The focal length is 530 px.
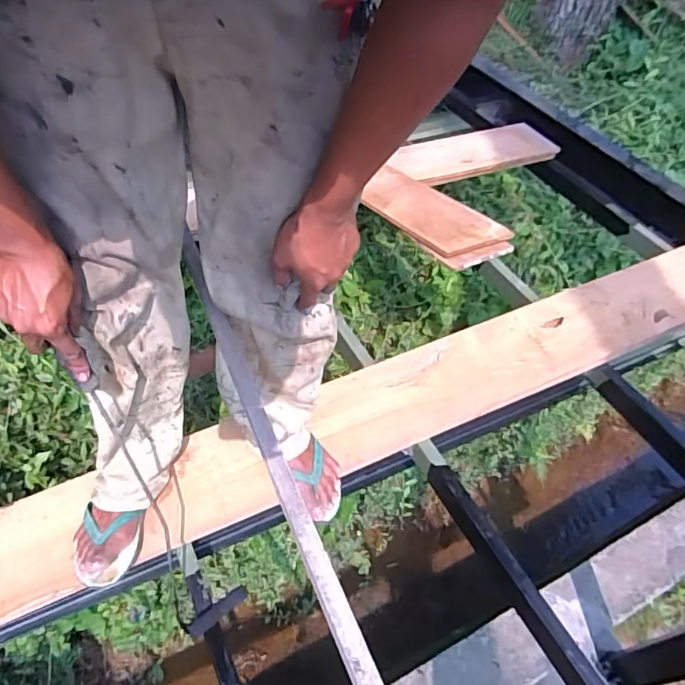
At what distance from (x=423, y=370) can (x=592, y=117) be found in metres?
1.982

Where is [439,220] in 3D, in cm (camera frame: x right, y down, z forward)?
(22.7, -30.2, 135.7)

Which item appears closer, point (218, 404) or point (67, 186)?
point (67, 186)

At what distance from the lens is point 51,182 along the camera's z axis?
1.669 feet

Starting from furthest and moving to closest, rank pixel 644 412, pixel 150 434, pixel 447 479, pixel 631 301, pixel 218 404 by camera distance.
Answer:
pixel 218 404, pixel 631 301, pixel 644 412, pixel 447 479, pixel 150 434

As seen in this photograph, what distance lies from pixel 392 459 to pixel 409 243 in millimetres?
1020

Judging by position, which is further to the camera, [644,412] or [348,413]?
[644,412]

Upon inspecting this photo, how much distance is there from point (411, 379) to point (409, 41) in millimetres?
813

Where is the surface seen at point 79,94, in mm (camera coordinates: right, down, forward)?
(-240, -225, 453)

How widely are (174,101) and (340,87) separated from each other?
6.46 inches

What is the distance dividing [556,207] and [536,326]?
1.211 meters

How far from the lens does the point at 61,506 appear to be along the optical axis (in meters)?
0.841

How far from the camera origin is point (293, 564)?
2680 millimetres

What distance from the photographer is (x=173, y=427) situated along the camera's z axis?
0.859 m

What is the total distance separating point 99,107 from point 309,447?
0.660 metres

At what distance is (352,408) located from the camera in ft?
3.547

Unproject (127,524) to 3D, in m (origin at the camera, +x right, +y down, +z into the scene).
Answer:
(-0.349, 0.294, 0.801)

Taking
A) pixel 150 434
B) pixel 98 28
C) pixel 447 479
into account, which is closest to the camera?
pixel 98 28

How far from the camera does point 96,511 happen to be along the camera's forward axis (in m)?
0.803

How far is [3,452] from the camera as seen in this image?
4.233ft

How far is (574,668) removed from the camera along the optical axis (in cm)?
86.7

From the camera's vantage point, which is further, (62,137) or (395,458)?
(395,458)

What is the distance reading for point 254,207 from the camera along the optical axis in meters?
0.580
